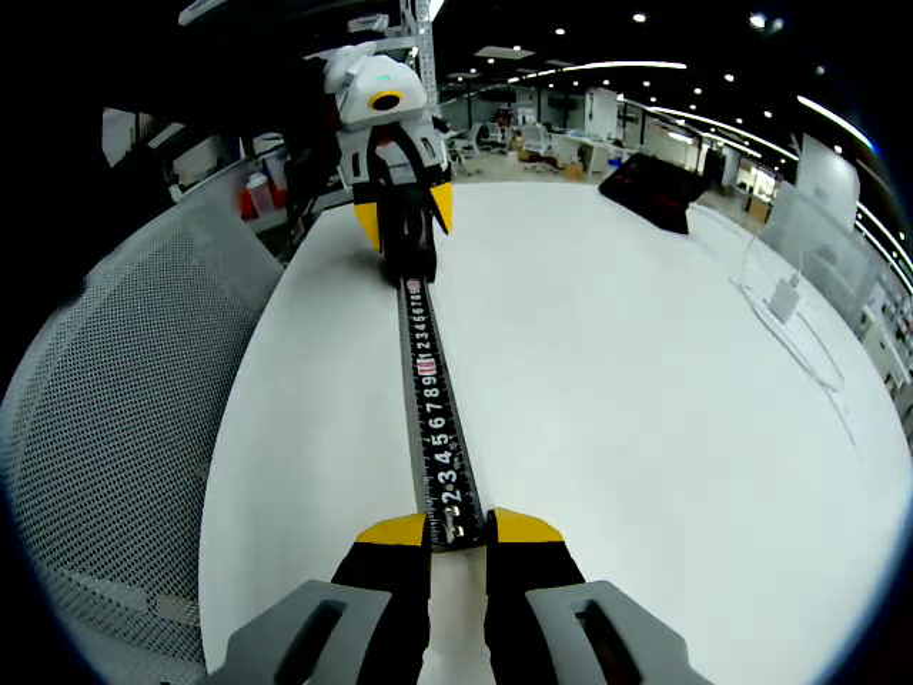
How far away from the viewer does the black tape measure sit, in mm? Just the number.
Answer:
118
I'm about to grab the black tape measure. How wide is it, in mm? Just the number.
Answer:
27
